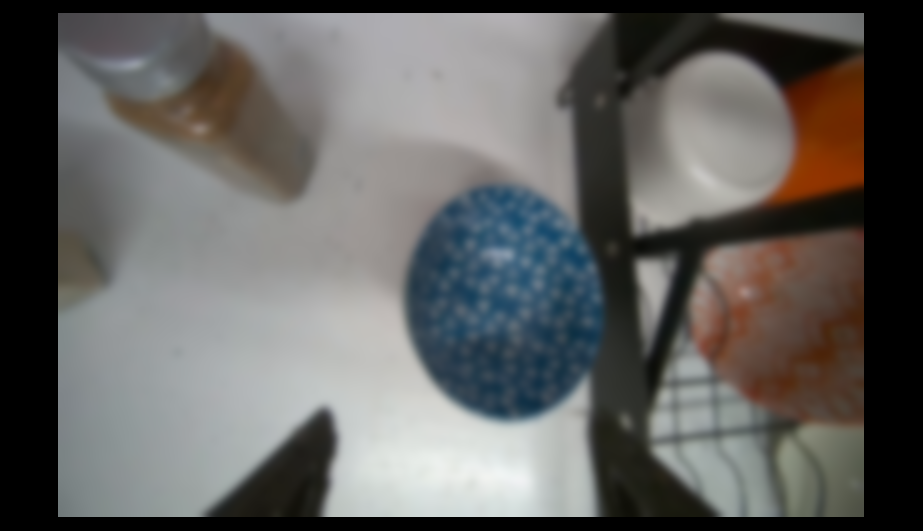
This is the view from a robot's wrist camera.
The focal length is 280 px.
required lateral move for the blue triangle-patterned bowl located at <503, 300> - Right.
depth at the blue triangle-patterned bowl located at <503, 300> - 20.4 cm.
